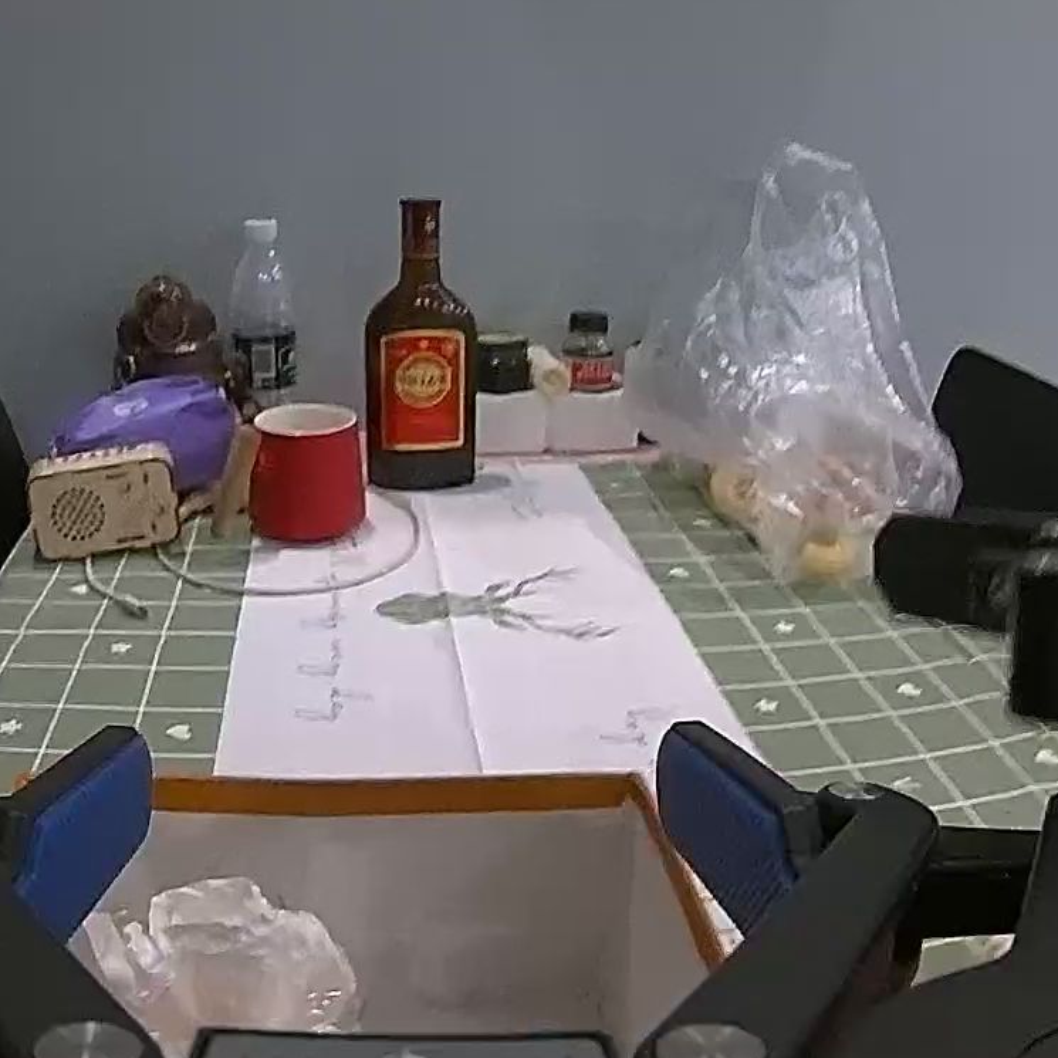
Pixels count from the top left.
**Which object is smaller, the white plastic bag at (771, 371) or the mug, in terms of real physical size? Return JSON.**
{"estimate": "mug"}

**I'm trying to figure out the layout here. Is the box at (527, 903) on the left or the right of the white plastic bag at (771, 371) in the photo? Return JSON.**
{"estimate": "left"}

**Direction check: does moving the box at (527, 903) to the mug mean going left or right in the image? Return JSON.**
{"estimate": "left"}

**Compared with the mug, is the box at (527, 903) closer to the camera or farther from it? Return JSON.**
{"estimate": "closer"}

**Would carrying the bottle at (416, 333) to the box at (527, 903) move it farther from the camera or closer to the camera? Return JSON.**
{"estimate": "closer"}

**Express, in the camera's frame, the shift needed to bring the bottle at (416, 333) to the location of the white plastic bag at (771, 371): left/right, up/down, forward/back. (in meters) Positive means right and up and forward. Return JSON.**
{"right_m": 0.270, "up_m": -0.041, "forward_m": -0.117}

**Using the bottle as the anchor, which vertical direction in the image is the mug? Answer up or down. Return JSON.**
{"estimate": "down"}

